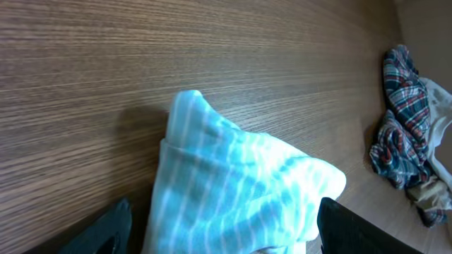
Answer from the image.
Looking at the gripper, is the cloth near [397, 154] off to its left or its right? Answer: The cloth near [397, 154]? right.
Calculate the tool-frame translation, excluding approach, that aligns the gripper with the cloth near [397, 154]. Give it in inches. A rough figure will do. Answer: You'd move 11 inches to the right and 5 inches down.
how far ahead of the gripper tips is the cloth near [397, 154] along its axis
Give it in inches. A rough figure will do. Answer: 9 inches along the approach axis.
